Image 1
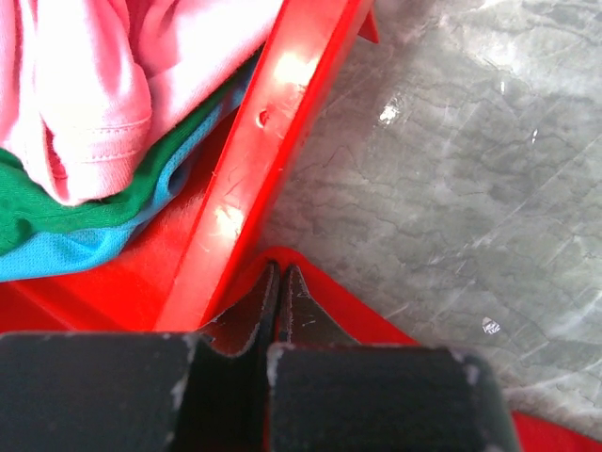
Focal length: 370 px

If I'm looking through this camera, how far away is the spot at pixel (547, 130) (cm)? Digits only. 12.9
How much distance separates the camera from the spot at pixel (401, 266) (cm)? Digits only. 15.5
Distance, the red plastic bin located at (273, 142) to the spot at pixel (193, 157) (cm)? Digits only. 7.3
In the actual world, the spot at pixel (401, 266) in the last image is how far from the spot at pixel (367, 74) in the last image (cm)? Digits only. 7.8
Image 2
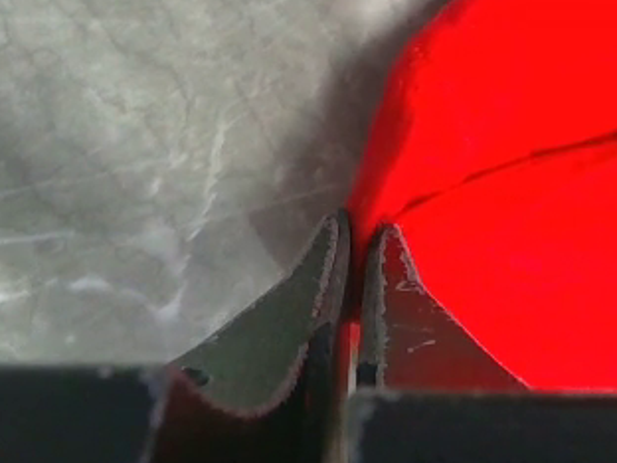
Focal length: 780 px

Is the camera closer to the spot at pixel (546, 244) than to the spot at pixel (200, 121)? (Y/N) N.
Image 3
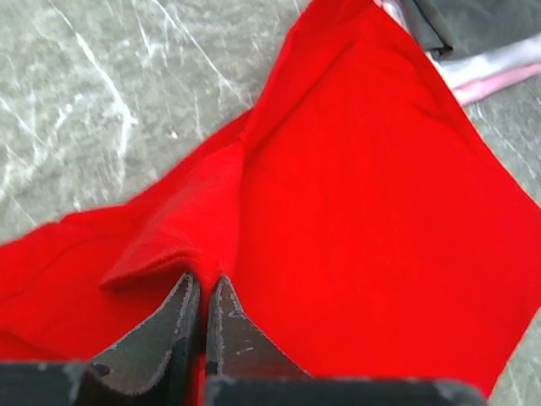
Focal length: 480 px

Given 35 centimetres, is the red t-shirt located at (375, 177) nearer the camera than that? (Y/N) N.
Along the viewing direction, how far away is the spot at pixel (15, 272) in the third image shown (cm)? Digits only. 31.3
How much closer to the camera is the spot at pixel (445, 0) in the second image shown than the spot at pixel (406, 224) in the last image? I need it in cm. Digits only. 34.0
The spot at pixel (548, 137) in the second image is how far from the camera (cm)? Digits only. 19.2
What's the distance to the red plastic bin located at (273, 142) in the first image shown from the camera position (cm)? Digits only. 8.7
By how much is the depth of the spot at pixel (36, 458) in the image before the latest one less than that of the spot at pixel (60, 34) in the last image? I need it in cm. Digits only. 38.6
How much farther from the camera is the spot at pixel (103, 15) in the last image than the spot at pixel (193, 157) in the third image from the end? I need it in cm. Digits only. 30.1
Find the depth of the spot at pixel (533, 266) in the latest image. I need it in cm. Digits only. 57.2
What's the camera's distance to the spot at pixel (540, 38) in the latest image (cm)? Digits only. 71.3
